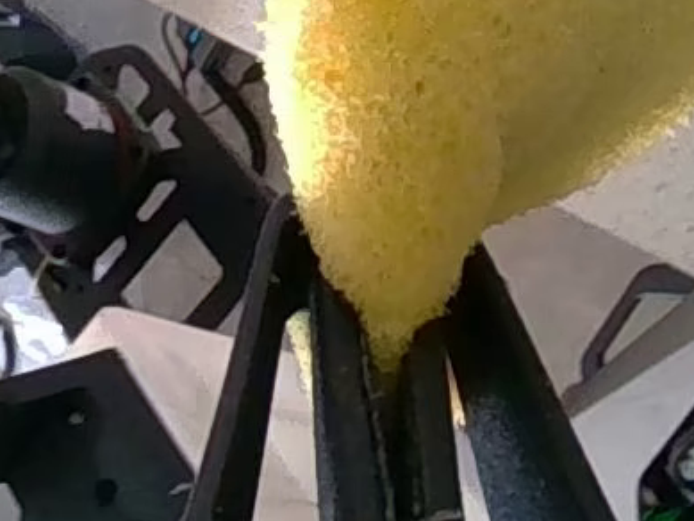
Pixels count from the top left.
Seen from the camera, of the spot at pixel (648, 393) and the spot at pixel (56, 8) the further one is the spot at pixel (56, 8).
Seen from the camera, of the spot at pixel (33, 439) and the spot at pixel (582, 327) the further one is the spot at pixel (582, 327).
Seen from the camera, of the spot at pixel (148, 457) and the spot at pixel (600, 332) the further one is the spot at pixel (600, 332).
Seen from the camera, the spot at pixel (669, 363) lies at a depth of 118 centimetres.
